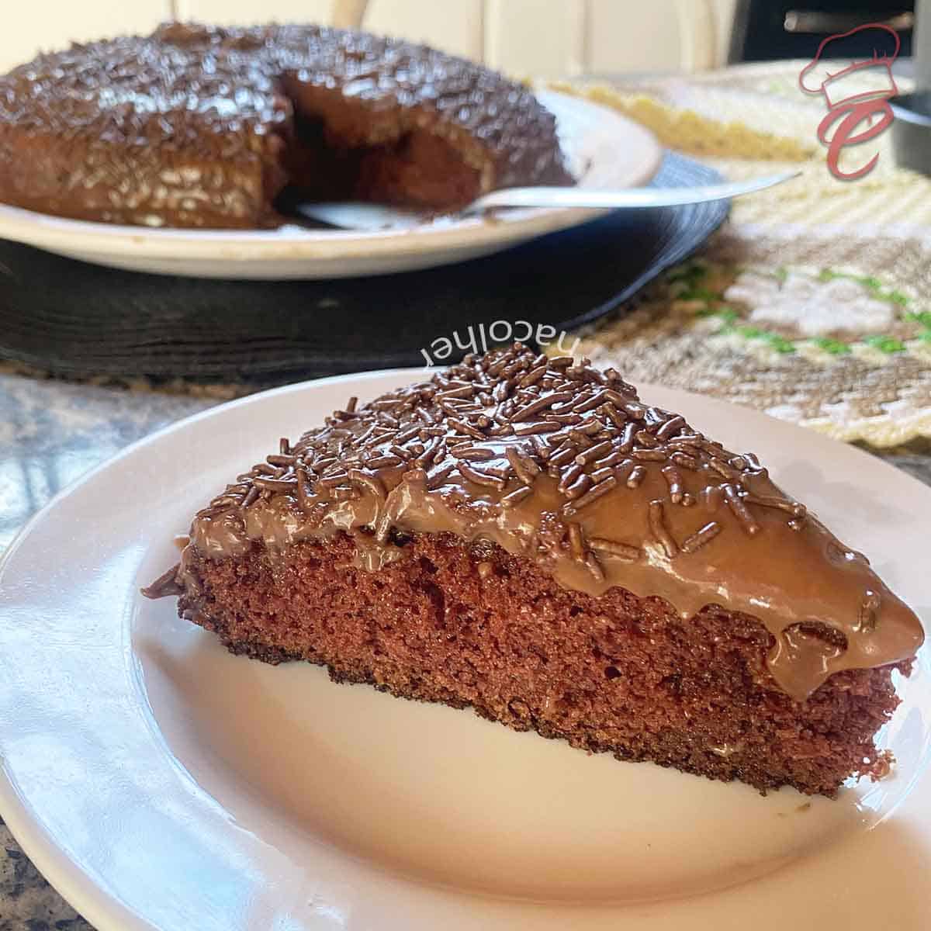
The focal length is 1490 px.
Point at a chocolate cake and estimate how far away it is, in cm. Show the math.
Pixel: (558, 573)
Endpoints: (212, 501), (911, 662)
Size in the image = √((911 - 212)² + (662 - 501)²) = 717 px
Real size ≈ 10.5 cm
Distance from the camera = focal length × real size / size in the image = 1490 × 10.5 / 717 = 21.8 cm
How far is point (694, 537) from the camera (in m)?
0.207
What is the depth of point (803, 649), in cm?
20.6
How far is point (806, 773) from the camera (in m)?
0.212
